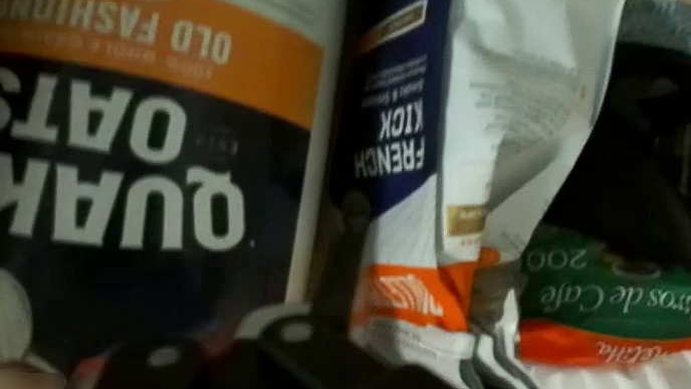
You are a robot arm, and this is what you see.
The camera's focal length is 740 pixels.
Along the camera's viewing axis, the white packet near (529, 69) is 9.1 in out.
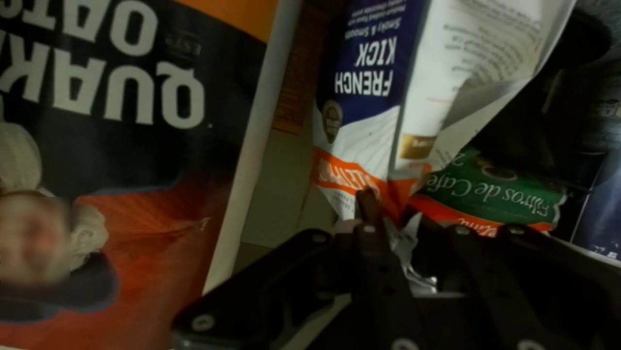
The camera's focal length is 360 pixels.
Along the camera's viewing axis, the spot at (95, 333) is 5.8 in out.
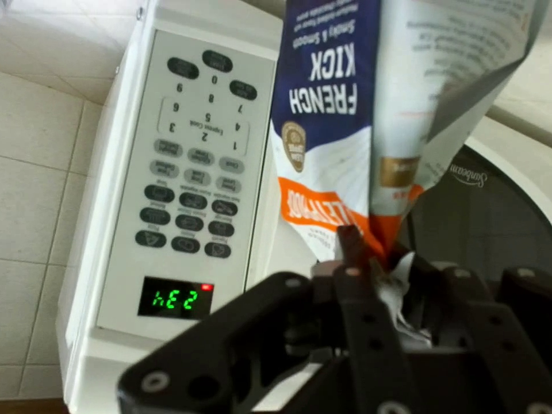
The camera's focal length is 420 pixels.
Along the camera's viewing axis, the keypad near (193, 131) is 9.3 in out.
